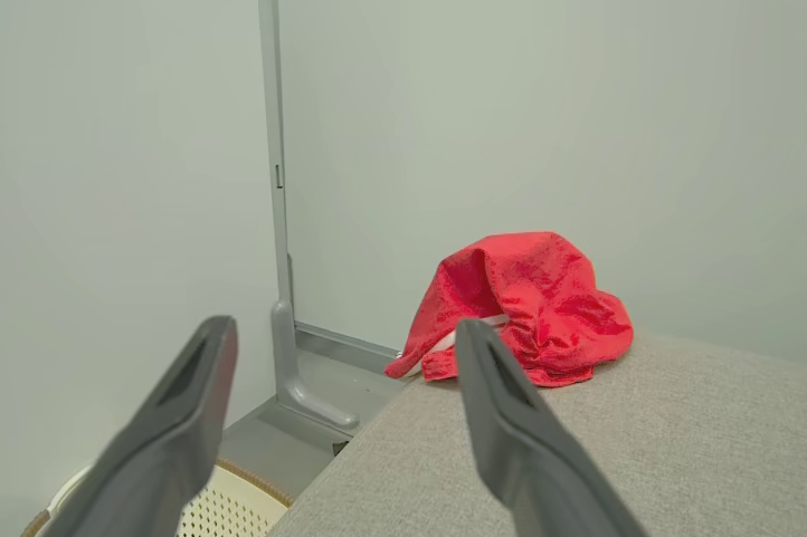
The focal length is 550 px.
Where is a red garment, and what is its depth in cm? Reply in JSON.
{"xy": [521, 275], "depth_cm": 47.1}
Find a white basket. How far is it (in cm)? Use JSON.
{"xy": [237, 506], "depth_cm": 67.7}
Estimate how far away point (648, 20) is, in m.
0.676
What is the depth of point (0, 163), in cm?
50.3
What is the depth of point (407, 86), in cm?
88.6
